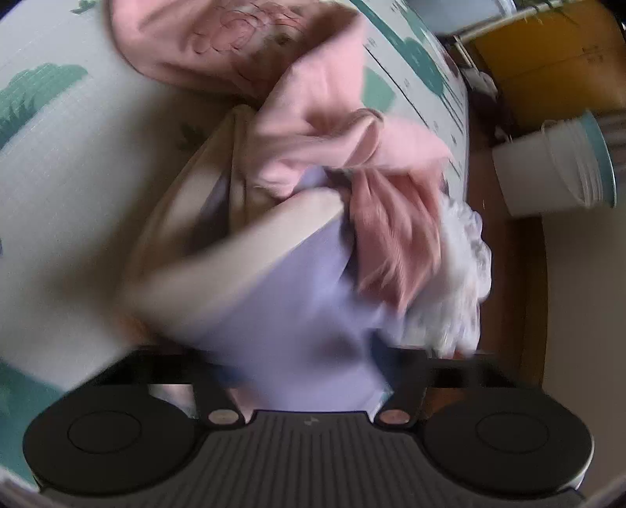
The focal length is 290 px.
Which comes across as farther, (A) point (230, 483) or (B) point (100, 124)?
(B) point (100, 124)

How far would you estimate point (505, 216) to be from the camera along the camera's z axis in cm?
74.9

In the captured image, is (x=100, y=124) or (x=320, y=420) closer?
(x=320, y=420)

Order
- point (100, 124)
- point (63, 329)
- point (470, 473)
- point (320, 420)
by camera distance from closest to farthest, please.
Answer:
1. point (470, 473)
2. point (320, 420)
3. point (63, 329)
4. point (100, 124)

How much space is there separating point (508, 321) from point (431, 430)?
75.5 centimetres

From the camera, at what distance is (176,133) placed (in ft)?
0.538

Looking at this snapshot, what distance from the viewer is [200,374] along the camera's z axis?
7.3 centimetres

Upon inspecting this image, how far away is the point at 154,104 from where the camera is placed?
155mm

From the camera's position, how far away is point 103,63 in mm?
129

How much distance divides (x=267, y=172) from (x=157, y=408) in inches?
3.21

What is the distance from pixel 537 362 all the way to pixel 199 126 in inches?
42.35

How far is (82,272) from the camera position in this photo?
11.9 cm

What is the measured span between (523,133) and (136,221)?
5.045ft

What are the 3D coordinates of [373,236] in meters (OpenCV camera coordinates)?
(0.027, -0.013, 0.121)

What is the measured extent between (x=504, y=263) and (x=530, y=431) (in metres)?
0.749

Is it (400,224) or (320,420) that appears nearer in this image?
(320,420)

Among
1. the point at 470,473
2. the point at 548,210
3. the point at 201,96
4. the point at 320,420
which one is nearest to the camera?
the point at 470,473

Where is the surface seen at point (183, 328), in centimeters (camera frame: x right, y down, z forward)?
(-3.9, 1.9, 8.3)

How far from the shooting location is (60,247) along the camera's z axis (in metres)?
0.113

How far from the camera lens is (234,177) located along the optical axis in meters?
0.116

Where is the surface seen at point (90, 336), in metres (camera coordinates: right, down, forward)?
(-0.114, 0.037, 0.117)

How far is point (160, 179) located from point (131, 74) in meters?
0.093

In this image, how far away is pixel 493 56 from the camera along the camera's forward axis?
811 mm
